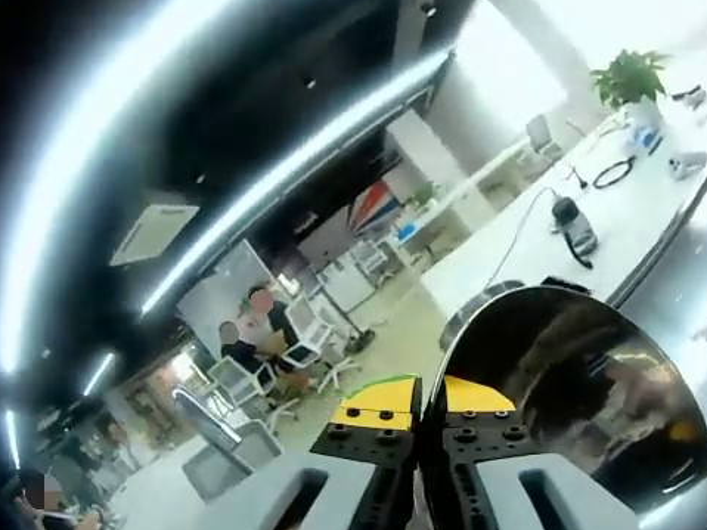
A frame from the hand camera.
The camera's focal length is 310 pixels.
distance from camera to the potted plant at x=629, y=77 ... 68.4 centimetres.
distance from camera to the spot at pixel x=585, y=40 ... 192.9 centimetres.
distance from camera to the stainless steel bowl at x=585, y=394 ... 14.4 centimetres.
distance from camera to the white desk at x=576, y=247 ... 56.6 centimetres.
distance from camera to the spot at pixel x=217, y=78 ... 198.7 centimetres.
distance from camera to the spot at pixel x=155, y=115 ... 180.6 centimetres.
